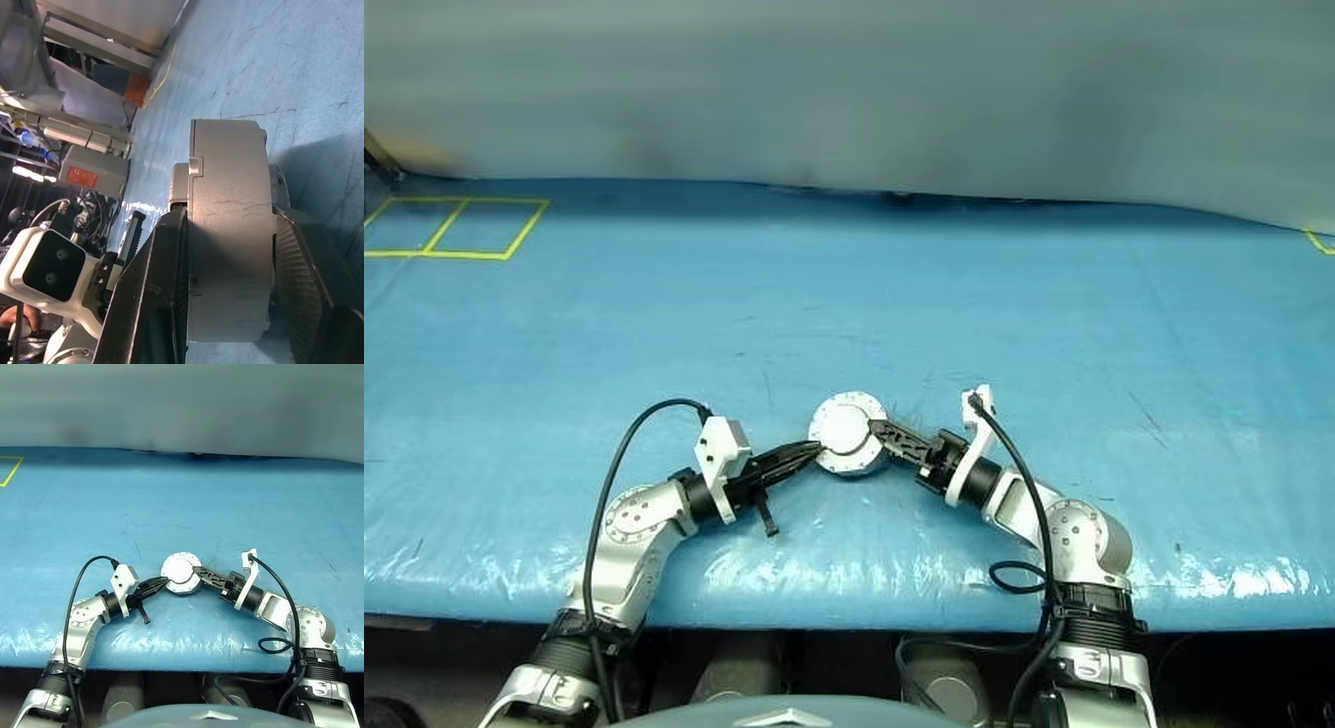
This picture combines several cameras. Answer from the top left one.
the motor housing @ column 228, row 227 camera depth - 9 centimetres
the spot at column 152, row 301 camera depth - 6 centimetres
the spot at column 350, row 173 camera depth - 11 centimetres
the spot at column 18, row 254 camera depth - 20 centimetres
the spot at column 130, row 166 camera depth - 88 centimetres
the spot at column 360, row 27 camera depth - 12 centimetres
